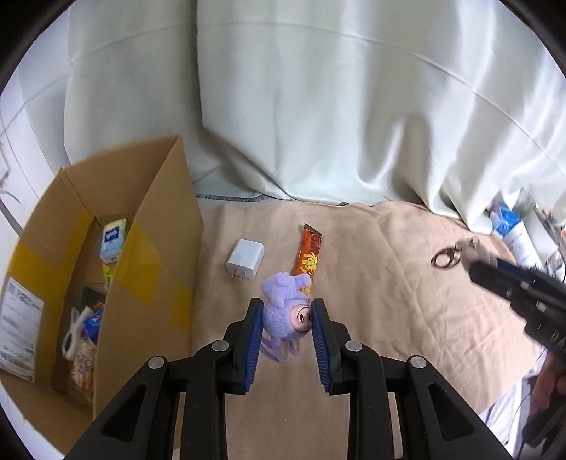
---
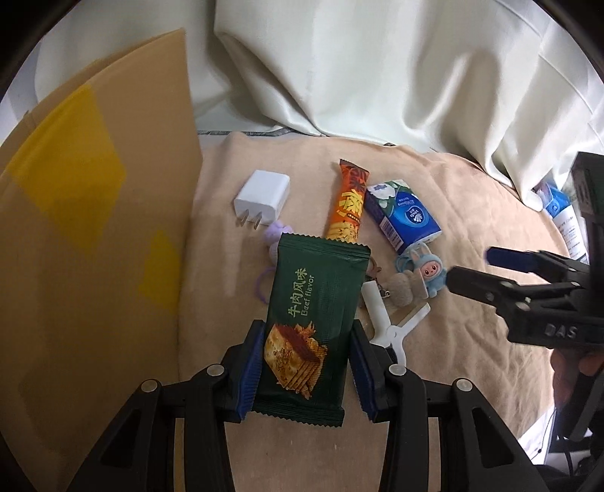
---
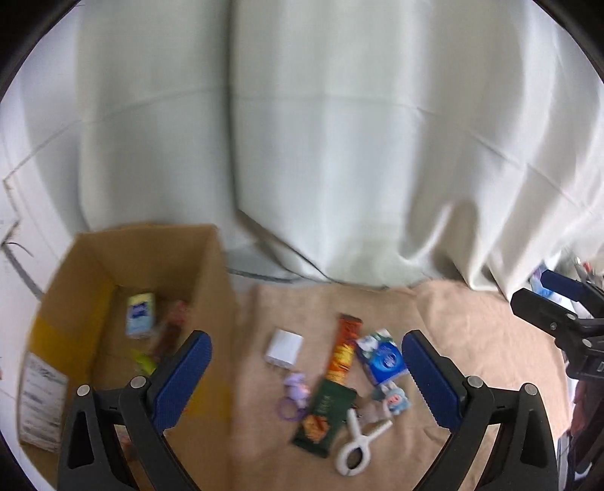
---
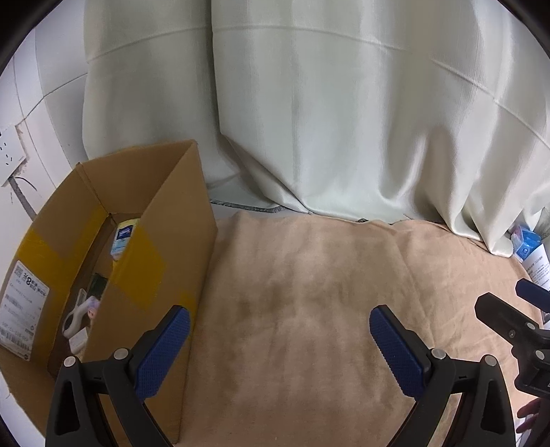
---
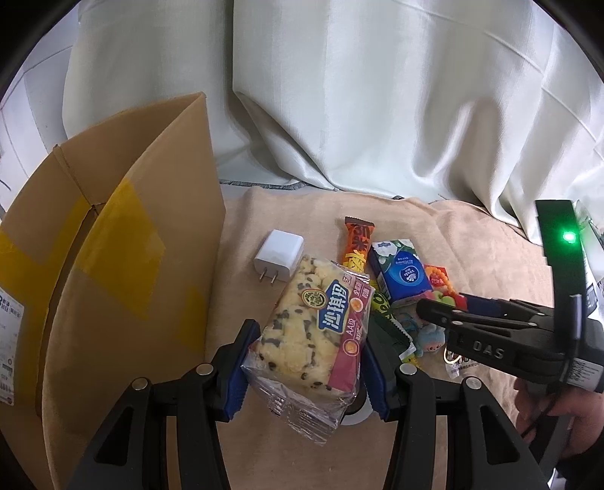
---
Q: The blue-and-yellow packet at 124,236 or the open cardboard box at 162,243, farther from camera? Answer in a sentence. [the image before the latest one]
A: Between the blue-and-yellow packet at 124,236 and the open cardboard box at 162,243, the more distant from the lens is the blue-and-yellow packet.
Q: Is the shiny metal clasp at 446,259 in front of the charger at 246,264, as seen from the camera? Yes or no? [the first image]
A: no
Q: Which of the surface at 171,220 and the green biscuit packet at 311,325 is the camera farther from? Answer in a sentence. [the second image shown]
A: As for the surface at 171,220 and the green biscuit packet at 311,325, the farther away is the surface at 171,220.
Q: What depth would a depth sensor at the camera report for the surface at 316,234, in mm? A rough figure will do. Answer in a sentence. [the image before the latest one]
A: Seen from the camera, the surface at 316,234 lies at a depth of 323 mm.
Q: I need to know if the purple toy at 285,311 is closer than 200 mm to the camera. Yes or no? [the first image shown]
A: yes
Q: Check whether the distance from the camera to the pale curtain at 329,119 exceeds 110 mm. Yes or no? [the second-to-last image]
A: yes
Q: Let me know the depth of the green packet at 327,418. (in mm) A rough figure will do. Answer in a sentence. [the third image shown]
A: The camera sees the green packet at 327,418 at a depth of 220 mm.
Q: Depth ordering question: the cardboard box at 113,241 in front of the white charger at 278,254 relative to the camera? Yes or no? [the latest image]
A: yes
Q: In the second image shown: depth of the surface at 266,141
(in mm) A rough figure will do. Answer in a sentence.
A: Judging by eye, the surface at 266,141 is 248 mm from the camera.
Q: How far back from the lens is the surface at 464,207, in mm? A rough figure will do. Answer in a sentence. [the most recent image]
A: The surface at 464,207 sits 307 mm from the camera.
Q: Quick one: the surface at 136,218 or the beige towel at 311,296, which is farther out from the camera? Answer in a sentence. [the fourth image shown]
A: Given the beige towel at 311,296 and the surface at 136,218, the farther one from the lens is the surface at 136,218.
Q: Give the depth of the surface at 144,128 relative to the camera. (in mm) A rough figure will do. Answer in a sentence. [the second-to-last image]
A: The distance from the camera to the surface at 144,128 is 221 mm.
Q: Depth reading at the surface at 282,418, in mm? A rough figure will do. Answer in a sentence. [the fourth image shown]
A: The camera's distance to the surface at 282,418 comes out to 155 mm.
